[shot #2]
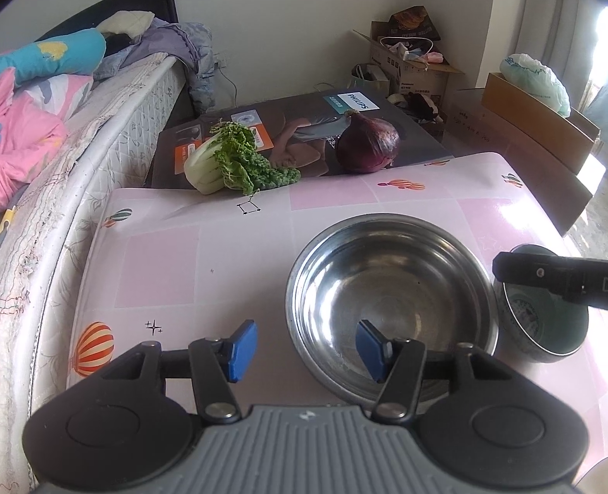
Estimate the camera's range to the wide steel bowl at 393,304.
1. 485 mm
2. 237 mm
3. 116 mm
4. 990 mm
2.
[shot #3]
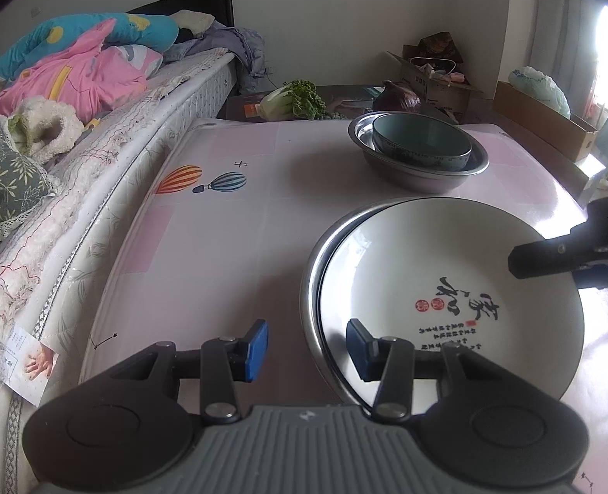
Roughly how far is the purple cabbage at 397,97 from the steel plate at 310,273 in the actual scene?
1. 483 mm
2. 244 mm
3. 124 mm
1.
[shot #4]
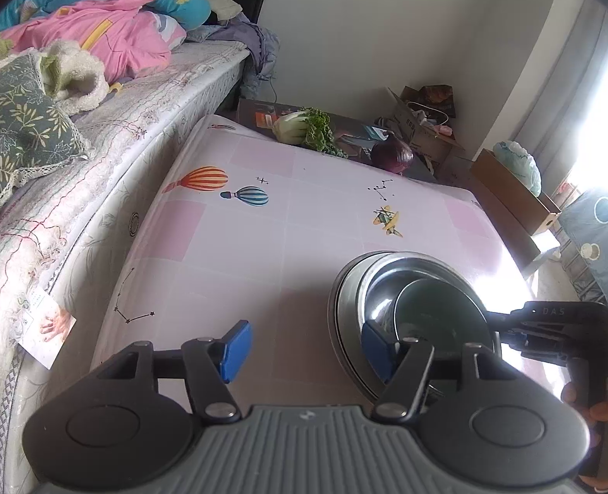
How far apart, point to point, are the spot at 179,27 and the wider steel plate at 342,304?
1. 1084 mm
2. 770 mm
1.
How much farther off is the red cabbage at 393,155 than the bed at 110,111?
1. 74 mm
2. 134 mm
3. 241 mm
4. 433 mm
3.
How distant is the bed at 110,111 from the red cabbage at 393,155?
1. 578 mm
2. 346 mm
1.
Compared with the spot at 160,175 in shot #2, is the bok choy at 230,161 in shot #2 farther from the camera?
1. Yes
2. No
2.
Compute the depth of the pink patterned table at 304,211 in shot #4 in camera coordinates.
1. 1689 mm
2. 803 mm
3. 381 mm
3.
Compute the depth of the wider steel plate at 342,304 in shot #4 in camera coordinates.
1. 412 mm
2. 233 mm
2.
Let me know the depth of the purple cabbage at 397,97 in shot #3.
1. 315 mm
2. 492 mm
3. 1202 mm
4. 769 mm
2.
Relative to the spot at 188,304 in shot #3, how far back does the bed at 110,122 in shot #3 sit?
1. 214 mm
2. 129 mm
1.
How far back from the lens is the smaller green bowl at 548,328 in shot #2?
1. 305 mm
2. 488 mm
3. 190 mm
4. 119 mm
3.
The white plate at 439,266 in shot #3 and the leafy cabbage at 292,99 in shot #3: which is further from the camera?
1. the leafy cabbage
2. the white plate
1.
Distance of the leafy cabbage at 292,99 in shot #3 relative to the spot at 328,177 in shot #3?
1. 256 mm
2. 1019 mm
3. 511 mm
1.
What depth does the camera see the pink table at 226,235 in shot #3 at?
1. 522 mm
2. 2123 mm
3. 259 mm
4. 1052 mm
3.
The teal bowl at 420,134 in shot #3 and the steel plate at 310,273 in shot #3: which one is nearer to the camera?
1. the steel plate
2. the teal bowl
1.
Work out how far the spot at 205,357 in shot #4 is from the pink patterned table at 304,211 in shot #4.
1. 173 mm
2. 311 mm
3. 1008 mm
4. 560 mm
2.
